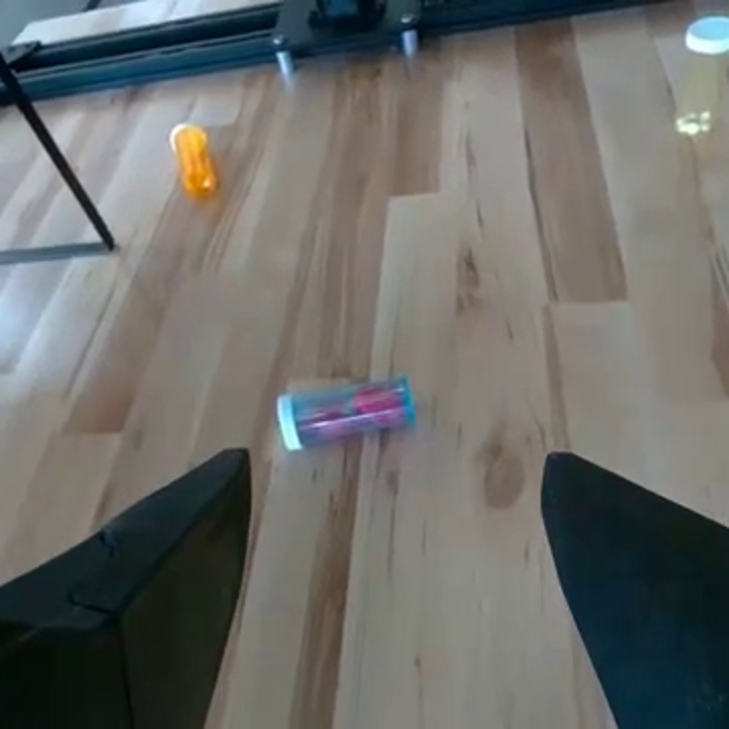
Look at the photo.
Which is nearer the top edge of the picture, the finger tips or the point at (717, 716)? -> The finger tips
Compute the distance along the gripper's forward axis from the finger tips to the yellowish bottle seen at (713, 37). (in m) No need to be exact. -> 0.31 metres
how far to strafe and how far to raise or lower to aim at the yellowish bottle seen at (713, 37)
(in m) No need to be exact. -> Right: 0.19 metres / up: 0.11 metres
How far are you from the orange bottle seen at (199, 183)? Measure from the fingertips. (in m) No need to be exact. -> 0.41 metres
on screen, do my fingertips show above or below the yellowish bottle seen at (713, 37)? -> Below
